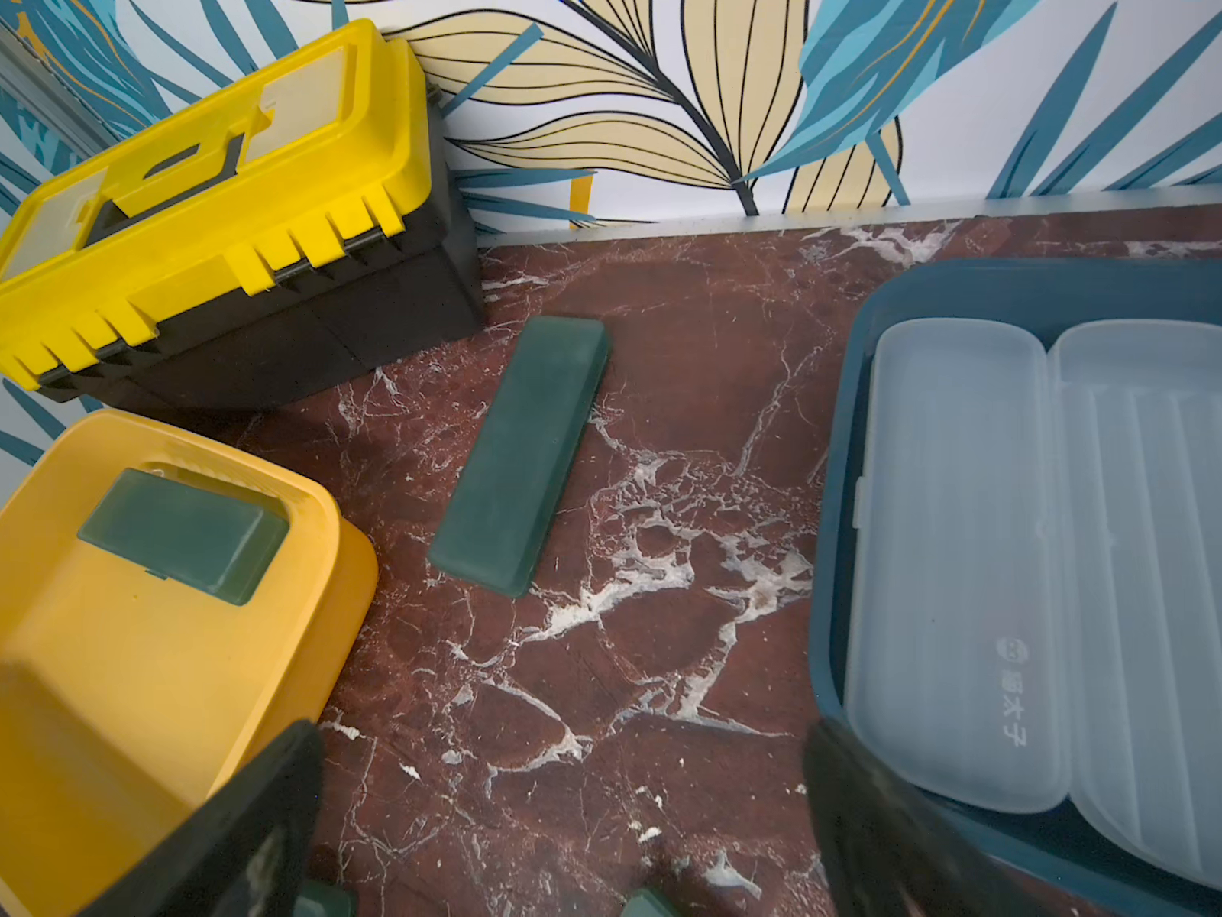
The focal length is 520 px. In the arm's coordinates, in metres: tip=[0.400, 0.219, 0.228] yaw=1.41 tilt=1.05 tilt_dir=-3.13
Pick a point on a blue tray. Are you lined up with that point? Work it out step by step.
Blue tray: at (1052, 294)
Spot straight below the gripper: (675, 780)
Offset right in the image ≈ 0.216 m
Offset up in the image ≈ 0.194 m
Image right, in the arm's axes = (cos(yaw), sin(yaw)) = (cos(1.41), sin(1.41)) = (0.160, 0.987)
Image up, in the arm's axes = (-sin(yaw), cos(yaw)) = (-0.987, 0.160)
Move = offset right × image right + offset up × image up = 0.216 × (0.160, 0.987) + 0.194 × (-0.987, 0.160) = (-0.157, 0.244) m
Goal = tip + move = (0.400, 0.219) + (-0.157, 0.244) = (0.243, 0.463) m
Length of the move = √((-0.157)² + 0.244²) = 0.290 m
Lined up (within 0.02 m)? 0.290 ≥ 0.02, so no
